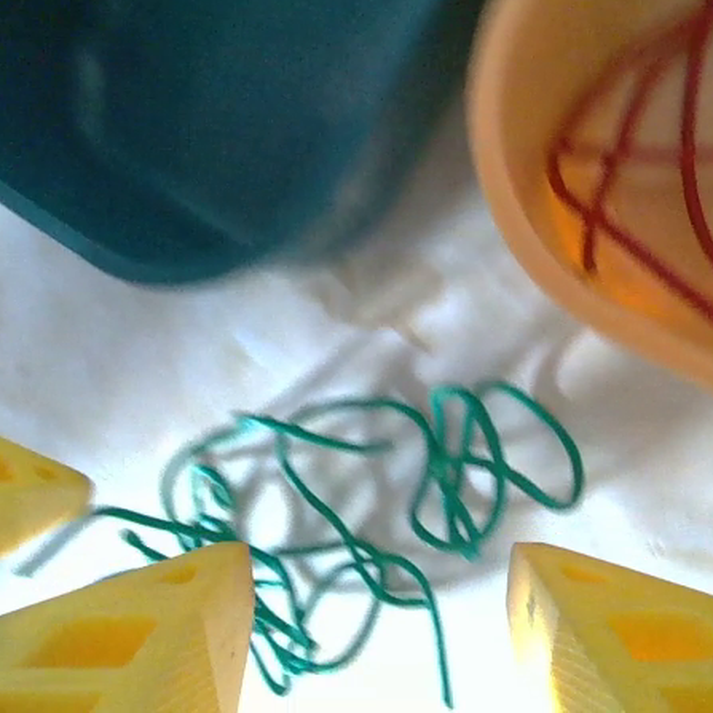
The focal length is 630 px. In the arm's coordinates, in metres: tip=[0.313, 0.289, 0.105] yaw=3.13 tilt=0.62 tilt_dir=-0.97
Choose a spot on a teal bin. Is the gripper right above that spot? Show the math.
Teal bin: at (185, 93)
Where the gripper would land: (501, 471)
Error right in the image ≈ -0.108 m
Error up in the image ≈ 0.128 m
Image right, in the arm's axes = (cos(yaw), sin(yaw)) = (cos(3.13), sin(3.13)) = (-1.000, 0.012)
Image up, in the arm's axes = (-sin(yaw), cos(yaw)) = (-0.012, -1.000)
Move = error right × image right + error up × image up = -0.108 × (-1.000, 0.012) + 0.128 × (-0.012, -1.000) = (0.106, -0.129) m
Goal = tip + move = (0.313, 0.289) + (0.106, -0.129) = (0.419, 0.160) m
Length of the move = √(0.106² + (-0.129)²) = 0.167 m
Lined up (within 0.02 m)? 0.167 ≥ 0.02, so no
